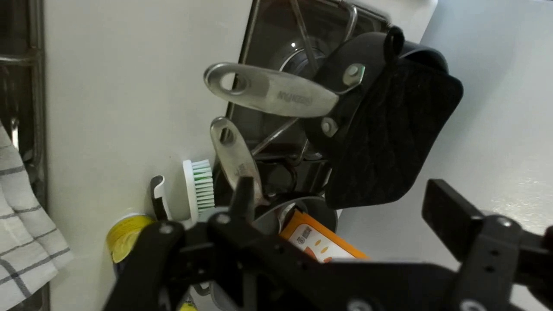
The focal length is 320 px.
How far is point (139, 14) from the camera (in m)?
0.268
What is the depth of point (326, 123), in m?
0.327
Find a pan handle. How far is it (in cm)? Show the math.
Pixel: (235, 151)
Edges: (221, 168), (251, 155)
Apparent size = √((251 - 221)² + (168 - 155)²) = 33 px
Actual size ≈ 2.7 cm
Depth = focal length · actual size / apparent size = 320 · 2.7 / 33 = 26.2 cm
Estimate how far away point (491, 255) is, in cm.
9.0
